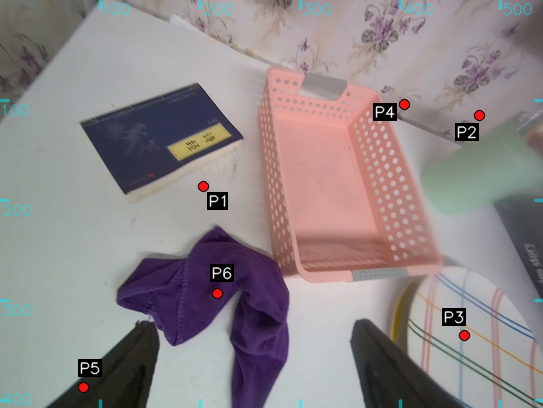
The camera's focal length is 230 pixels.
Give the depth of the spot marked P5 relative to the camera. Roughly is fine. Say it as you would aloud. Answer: six centimetres
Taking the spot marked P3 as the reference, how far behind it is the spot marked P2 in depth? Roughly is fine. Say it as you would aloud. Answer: twenty-five centimetres
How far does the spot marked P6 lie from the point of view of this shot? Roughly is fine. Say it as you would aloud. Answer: twenty-five centimetres
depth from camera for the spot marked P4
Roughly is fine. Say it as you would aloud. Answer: fifty-eight centimetres
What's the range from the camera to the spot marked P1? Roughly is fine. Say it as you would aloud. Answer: thirty-two centimetres
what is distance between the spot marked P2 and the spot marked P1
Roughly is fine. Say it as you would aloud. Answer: sixty-eight centimetres
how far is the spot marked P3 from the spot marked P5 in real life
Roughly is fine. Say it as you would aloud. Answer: forty-four centimetres
